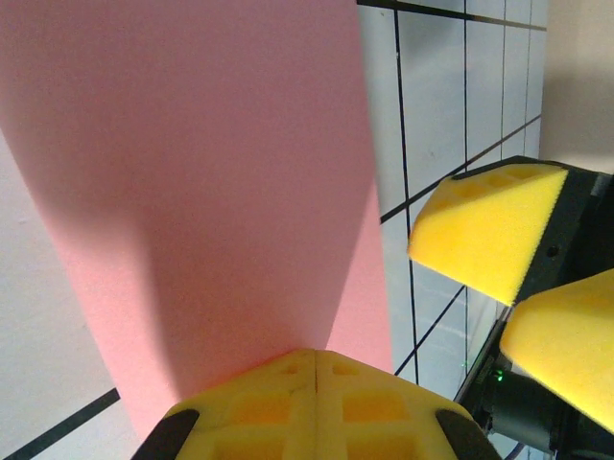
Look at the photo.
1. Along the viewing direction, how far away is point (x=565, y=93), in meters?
Roughly 0.521 m
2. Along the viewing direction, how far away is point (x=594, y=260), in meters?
Roughly 0.145 m
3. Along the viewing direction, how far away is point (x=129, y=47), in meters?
Roughly 0.089 m
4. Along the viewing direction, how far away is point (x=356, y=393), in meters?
Roughly 0.071 m
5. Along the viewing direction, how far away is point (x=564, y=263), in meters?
Roughly 0.149 m
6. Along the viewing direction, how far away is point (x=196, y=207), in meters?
Roughly 0.108 m
